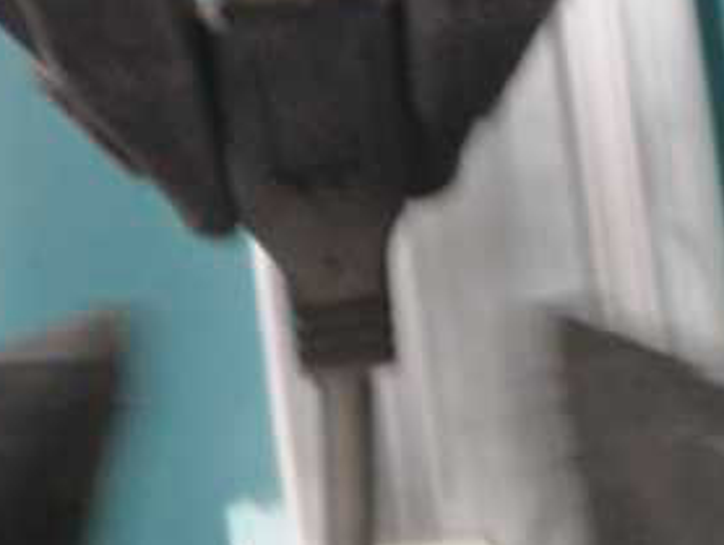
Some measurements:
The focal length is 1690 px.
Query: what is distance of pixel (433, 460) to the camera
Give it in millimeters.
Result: About 216 millimetres.
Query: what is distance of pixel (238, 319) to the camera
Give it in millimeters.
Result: About 243 millimetres.
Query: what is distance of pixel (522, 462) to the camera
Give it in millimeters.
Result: About 216 millimetres.
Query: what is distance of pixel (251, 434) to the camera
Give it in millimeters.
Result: About 242 millimetres.
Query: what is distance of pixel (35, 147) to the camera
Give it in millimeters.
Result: About 246 millimetres.
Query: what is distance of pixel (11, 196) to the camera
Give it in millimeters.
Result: About 245 millimetres.
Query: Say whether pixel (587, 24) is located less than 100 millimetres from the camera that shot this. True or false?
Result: False.
